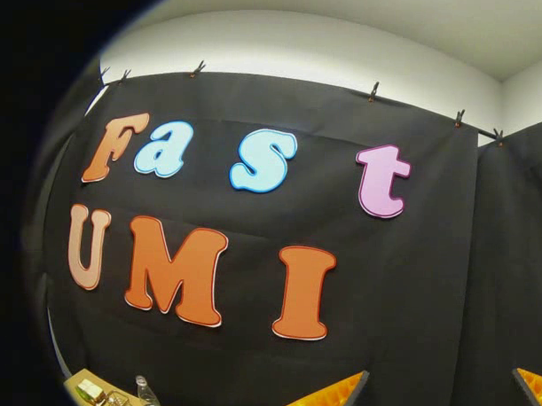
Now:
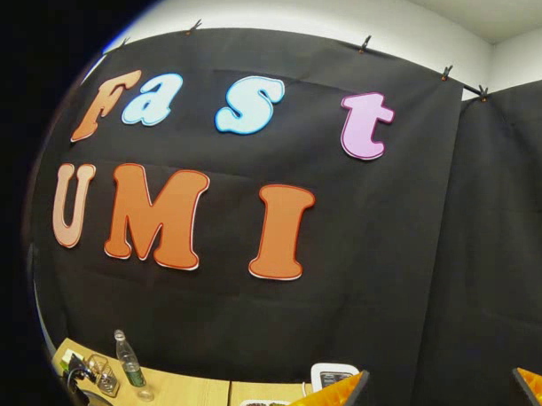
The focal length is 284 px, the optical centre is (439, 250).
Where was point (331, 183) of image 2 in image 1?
[351, 244]
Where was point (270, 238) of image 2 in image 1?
[292, 300]
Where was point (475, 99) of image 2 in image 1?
[491, 144]
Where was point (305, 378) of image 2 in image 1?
out of view
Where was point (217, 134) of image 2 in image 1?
[233, 191]
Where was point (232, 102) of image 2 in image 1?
[245, 157]
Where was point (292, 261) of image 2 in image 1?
[316, 322]
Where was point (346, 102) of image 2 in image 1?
[360, 157]
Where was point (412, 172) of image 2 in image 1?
[433, 229]
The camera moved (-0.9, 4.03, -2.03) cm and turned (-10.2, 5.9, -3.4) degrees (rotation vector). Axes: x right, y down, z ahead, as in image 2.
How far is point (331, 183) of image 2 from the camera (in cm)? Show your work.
In image 1: (351, 244)
Lens distortion: too large to triangulate
Estimated depth ~ 72.1 cm
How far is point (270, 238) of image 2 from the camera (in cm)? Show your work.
In image 1: (292, 300)
Lens distortion: too large to triangulate
Estimated depth ~ 65.5 cm
